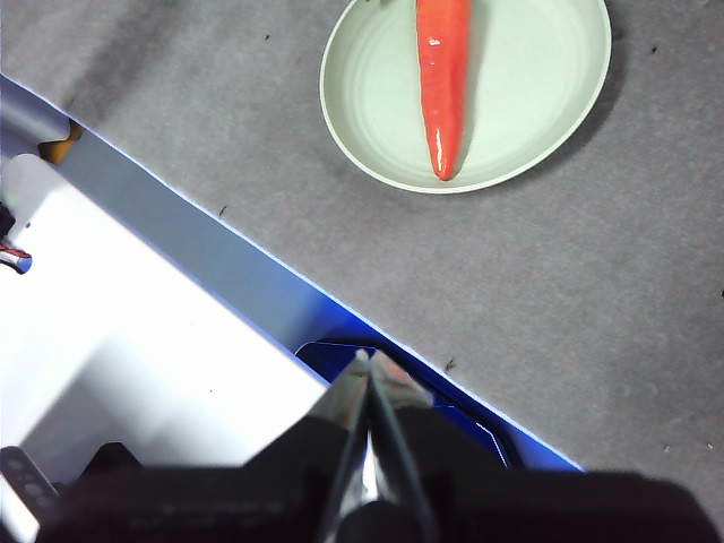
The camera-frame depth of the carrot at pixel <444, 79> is 35.3 cm.
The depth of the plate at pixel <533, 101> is 35.1 cm.
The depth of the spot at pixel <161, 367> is 39.2 cm.
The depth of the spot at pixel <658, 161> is 31.9 cm.
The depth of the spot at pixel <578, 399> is 30.1 cm.
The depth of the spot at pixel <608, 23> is 32.4 cm.
